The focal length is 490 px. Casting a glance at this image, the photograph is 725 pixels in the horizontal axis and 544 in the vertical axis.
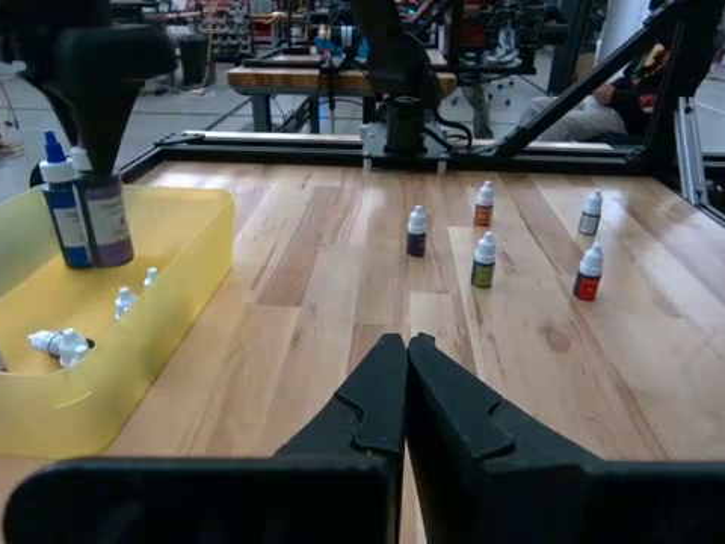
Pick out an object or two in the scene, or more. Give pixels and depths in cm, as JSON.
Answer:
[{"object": "blue-tipped bottle", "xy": [62, 204], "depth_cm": 41.9}]

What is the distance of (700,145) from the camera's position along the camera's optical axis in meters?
0.659

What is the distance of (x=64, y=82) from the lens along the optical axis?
306 millimetres

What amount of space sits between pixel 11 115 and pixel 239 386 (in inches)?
184.36

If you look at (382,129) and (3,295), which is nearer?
(3,295)

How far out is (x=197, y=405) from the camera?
299 millimetres

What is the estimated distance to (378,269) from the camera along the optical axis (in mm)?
459

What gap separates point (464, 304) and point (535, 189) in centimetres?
34.1

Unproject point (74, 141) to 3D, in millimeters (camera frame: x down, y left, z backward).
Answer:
(-98, 216, -367)

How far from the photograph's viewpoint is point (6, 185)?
9.415 ft

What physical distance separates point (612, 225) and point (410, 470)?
0.436 meters

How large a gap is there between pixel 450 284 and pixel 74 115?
31.4 centimetres

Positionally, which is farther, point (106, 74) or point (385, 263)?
point (385, 263)

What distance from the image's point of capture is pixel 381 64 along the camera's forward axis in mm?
645

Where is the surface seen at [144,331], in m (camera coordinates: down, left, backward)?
(0.037, 0.136, -0.304)

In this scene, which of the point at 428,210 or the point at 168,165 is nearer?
the point at 428,210

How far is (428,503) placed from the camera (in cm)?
8.2

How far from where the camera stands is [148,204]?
45.2 cm
